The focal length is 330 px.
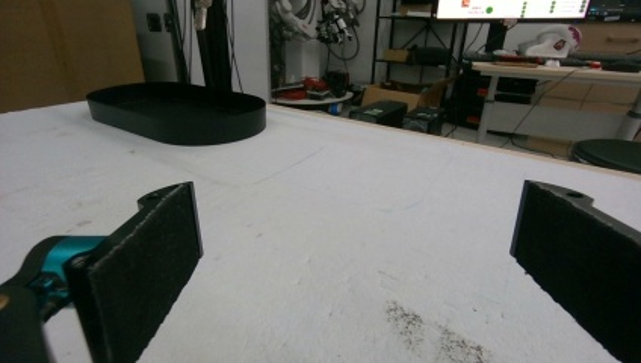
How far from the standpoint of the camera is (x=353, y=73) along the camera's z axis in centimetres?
336.9

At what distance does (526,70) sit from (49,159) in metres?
1.330

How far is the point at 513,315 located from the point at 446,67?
2876 millimetres

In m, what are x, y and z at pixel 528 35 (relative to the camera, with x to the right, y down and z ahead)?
(0.979, -0.684, 1.533)

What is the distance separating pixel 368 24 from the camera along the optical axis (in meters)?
3.116

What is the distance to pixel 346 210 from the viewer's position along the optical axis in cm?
25.3

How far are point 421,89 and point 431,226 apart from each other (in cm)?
260.6

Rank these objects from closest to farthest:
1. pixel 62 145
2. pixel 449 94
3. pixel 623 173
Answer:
pixel 623 173, pixel 62 145, pixel 449 94

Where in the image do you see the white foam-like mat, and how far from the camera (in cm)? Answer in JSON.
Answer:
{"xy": [318, 220], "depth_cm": 24.2}

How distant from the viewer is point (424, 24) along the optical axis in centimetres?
287.1

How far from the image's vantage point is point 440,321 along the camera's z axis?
16.2 centimetres

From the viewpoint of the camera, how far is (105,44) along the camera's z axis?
1.729m

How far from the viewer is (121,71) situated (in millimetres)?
1839

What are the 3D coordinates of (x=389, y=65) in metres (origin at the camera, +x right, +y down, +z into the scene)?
(0.639, -1.064, 3.030)

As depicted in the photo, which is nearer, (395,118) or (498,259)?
(498,259)

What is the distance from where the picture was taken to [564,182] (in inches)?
11.94

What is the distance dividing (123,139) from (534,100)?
5.999ft

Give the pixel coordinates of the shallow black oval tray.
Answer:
(177, 114)

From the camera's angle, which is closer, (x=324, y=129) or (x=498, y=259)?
(x=498, y=259)
